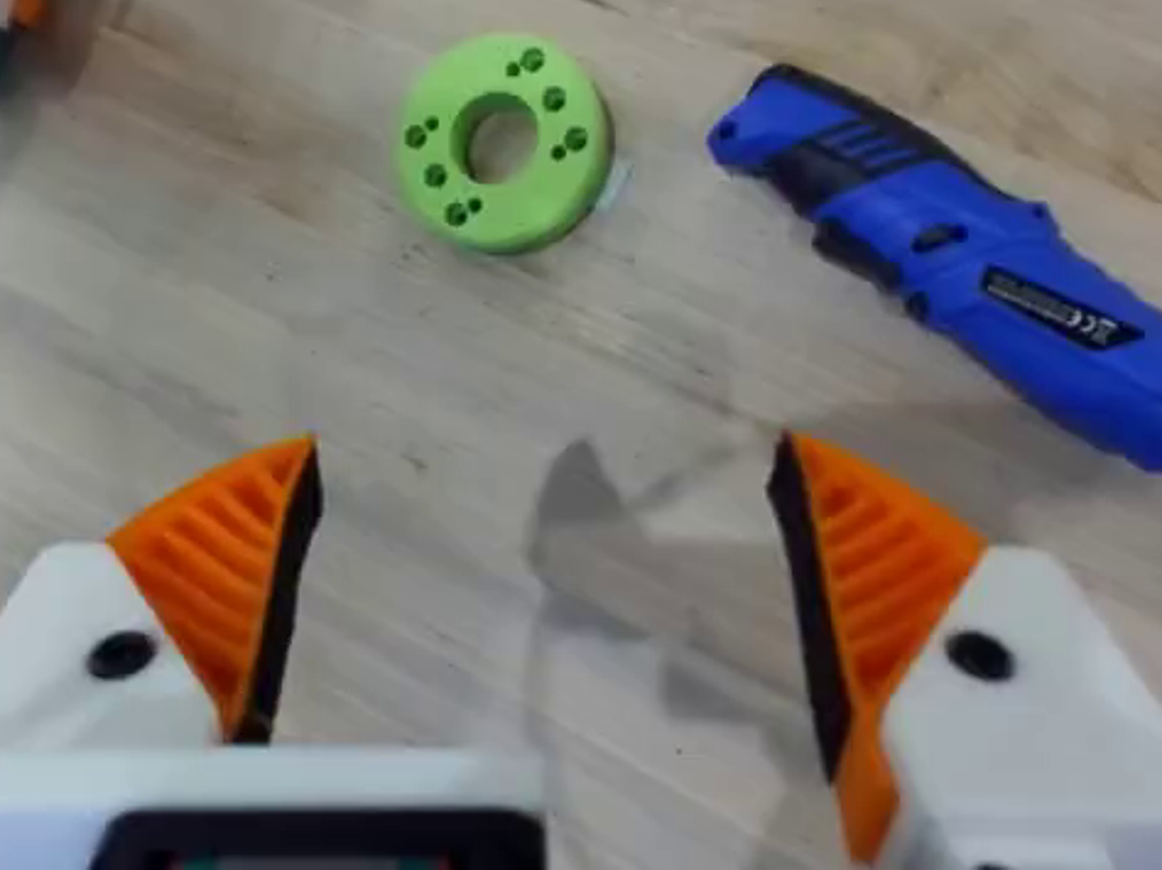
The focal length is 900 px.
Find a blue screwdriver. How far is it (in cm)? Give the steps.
Location: (962, 246)
Edge pixels: (959, 344), (1050, 216)
Apparent size = √((1050 - 959)² + (344 - 216)²) = 157 px
Real size ≈ 5.2 cm
Depth = focal length × real size / apparent size = 900 × 5.2 / 157 = 29.8 cm
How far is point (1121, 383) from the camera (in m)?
0.290
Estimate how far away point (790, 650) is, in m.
0.355
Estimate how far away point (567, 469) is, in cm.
37.8
